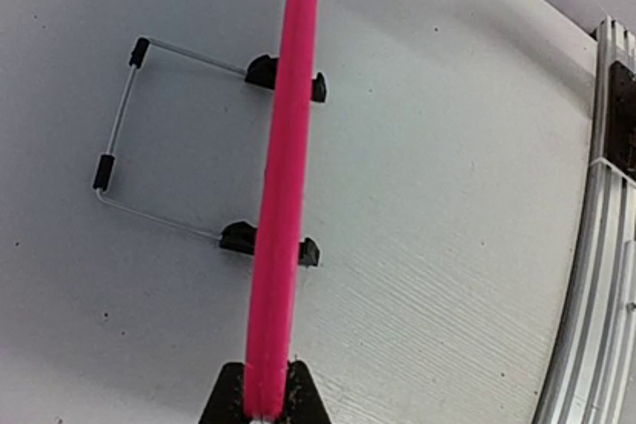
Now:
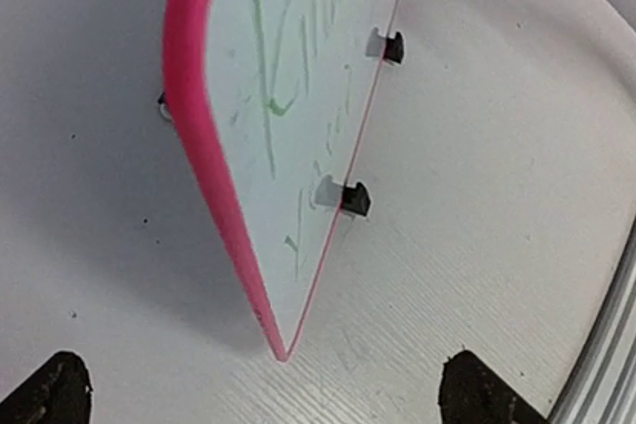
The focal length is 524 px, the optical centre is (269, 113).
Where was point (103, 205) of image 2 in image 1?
[61, 307]
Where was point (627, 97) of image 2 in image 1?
[555, 76]
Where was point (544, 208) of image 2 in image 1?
[492, 209]
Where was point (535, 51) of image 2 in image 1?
[456, 53]
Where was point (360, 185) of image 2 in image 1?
[308, 239]
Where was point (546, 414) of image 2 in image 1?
[534, 405]
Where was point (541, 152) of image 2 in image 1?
[479, 155]
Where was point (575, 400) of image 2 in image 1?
[559, 385]
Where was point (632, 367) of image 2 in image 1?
[609, 340]
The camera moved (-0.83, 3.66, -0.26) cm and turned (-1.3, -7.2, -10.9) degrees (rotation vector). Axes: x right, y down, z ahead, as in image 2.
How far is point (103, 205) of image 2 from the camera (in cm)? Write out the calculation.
Match in image 1: (61, 307)
Lens distortion: too large to triangulate
Depth: about 34.6 cm
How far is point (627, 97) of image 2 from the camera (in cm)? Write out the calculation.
Match in image 1: (555, 76)
Lens distortion: too large to triangulate
Depth: about 55.8 cm
